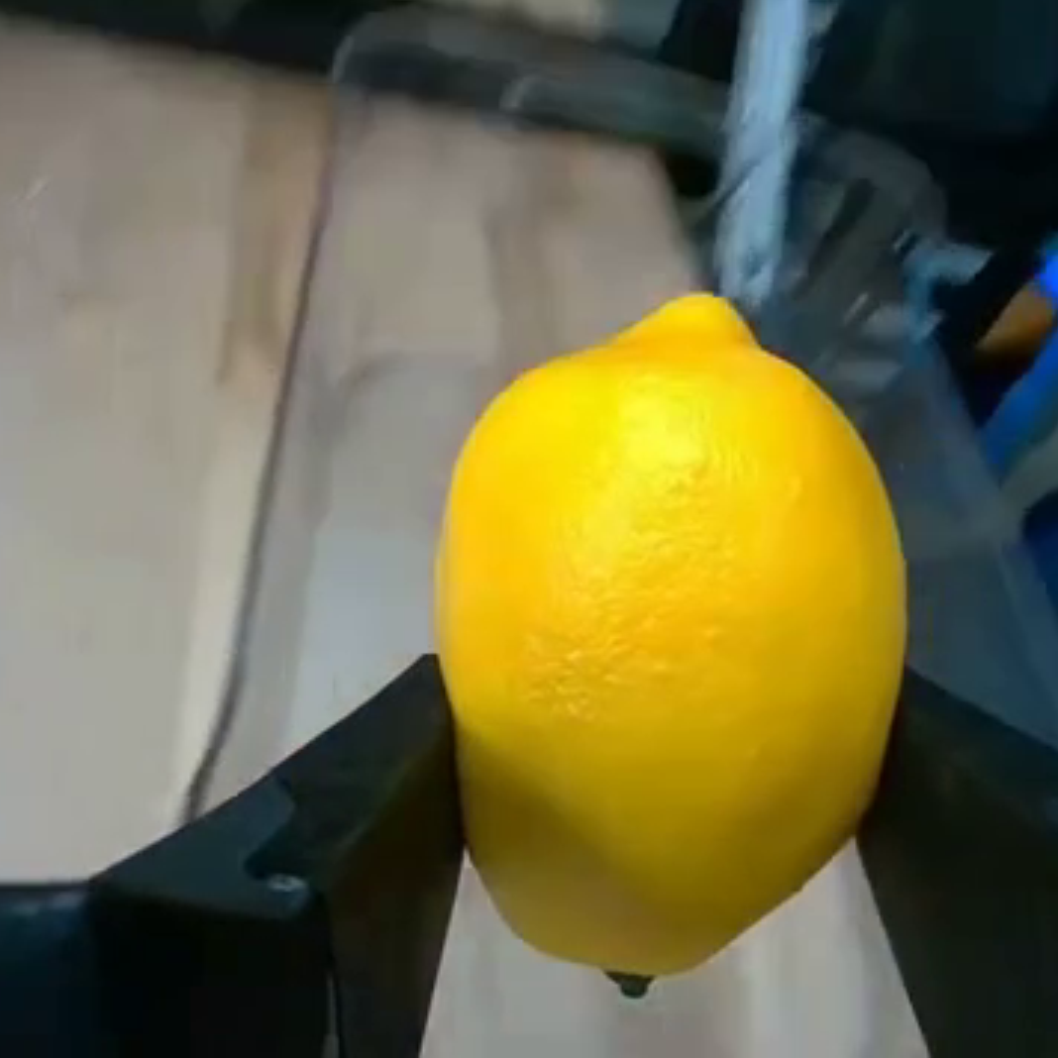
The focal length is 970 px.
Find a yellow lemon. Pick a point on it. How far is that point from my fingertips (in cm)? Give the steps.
Where the fingertips would meet: pixel (668, 700), depth ≈ 11.0 cm
Yellow lemon: pixel (667, 631), depth ≈ 8.2 cm
Forward = object depth - fingertip depth = 8.2 - 11.0 = -2.8 cm
Right of the fingertips ≈ -0.3 cm
Down from the fingertips ≈ -1.1 cm
Distance = √(forward² + right² + down²) = √((-2.8)² + (-0.3)² + (-1.1)²) = 3.0 cm
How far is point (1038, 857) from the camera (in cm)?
7.0
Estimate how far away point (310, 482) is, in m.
0.287
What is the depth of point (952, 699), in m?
0.093
